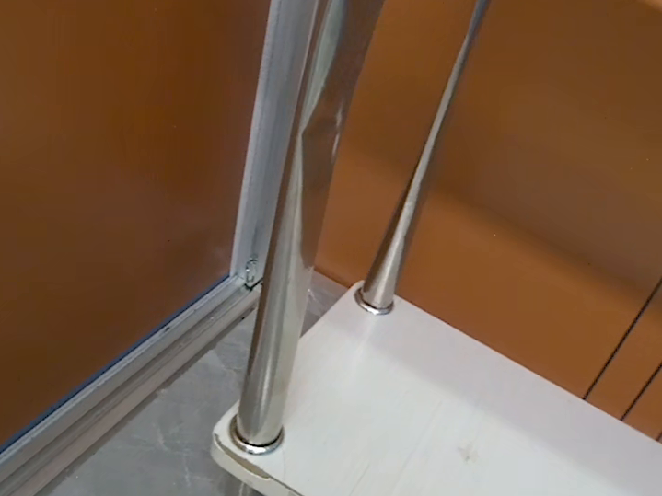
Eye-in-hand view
How far is the surface at (168,409) to the surface at (282,328)? Report lengths in centimeters.
16.6 cm
Let me know how far beyond the surface at (168,409) the surface at (505,127) sits along the viewing direction. Report lengths in centimeters.
8.0 cm
The surface at (507,213) vs the surface at (282,328), which is nearer the lens?
the surface at (282,328)
Can you tell how far the surface at (637,71) is from the camera? Report lengths in centimeters.
44.8 cm
Along the viewing direction, how far away is the surface at (555,463)? Report lengths in centimeters.
37.3 cm
